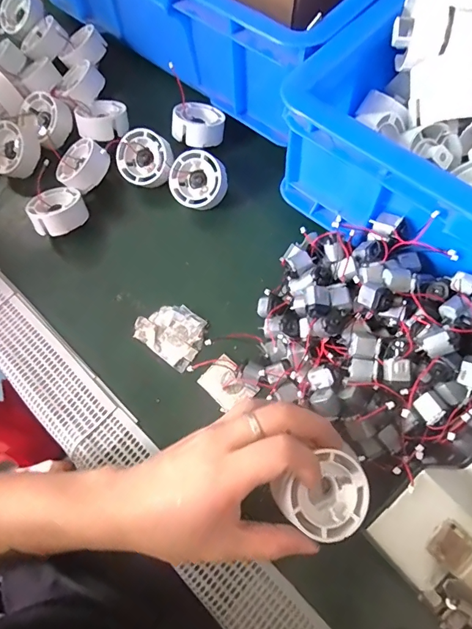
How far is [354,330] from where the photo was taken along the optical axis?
33.5cm

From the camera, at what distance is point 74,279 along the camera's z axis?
17.48 inches

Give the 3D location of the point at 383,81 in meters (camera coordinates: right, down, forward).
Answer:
(0.131, -0.207, 0.379)

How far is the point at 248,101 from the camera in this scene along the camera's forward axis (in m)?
0.433

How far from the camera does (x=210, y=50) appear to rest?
16.23 inches

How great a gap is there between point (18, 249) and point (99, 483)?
0.990ft

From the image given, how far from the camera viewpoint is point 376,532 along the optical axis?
270mm

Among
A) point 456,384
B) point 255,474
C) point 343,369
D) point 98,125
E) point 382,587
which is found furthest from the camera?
point 98,125

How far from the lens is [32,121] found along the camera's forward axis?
1.533ft

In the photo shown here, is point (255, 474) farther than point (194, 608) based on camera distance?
No

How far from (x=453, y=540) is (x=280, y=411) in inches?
5.26

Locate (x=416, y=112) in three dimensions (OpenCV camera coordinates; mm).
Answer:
(143, -160, 336)

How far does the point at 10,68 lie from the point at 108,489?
0.473 meters

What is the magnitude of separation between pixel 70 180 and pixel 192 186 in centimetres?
12.6

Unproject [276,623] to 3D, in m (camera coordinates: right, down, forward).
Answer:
(0.031, 0.238, 0.328)

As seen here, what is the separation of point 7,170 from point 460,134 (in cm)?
43.9

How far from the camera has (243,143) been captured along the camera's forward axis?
474 millimetres

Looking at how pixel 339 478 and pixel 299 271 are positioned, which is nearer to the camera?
pixel 339 478

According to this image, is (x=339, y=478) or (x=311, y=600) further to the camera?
(x=311, y=600)

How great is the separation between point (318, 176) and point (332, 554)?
1.185 feet

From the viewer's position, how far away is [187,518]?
9.54 inches

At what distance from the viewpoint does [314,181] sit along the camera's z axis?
39.2cm

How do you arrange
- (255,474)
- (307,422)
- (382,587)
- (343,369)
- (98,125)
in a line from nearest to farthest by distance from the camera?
(255,474) < (307,422) < (343,369) < (382,587) < (98,125)
